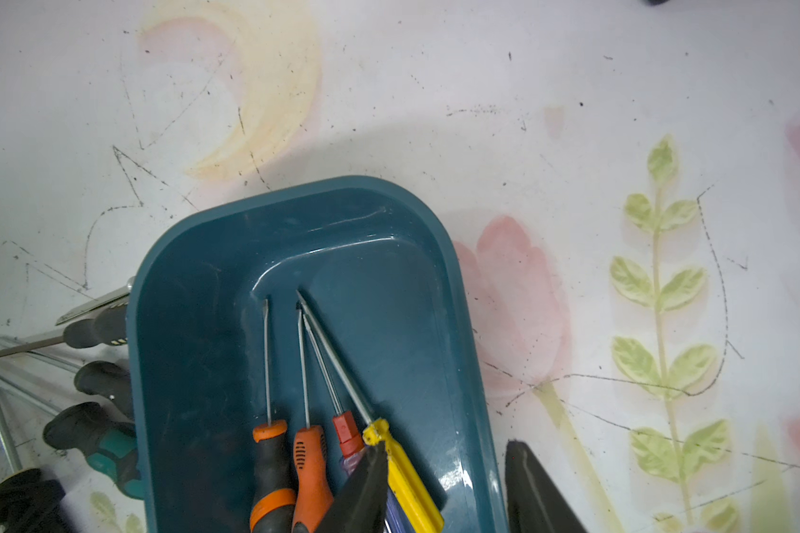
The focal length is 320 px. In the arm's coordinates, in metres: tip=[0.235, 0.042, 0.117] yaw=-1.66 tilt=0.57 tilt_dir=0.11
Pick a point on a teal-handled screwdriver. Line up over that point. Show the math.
Teal-handled screwdriver: pixel (81, 426)
Spot straight below the gripper: (466, 384)
Gap right in the picture ~ -0.250 m
Gap up in the picture ~ -0.029 m
Picture right, in the arm's axes = (cos(yaw), sin(yaw)) = (cos(-1.66), sin(-1.66)) = (-0.089, -0.996)
Picture up, in the arm's axes = (-sin(yaw), cos(yaw)) = (0.996, -0.089)
Move = gap right * picture right + gap up * picture up = -0.250 * (-0.089, -0.996) + (-0.029) * (0.996, -0.089) = (-0.007, 0.252) m
New position = tip + move = (0.235, 0.042) + (-0.007, 0.252) = (0.228, 0.294) m
Distance to move = sqrt((-0.007)**2 + 0.252**2) = 0.252 m
Lined up already (within 0.02 m)? 0.252 >= 0.02, so no
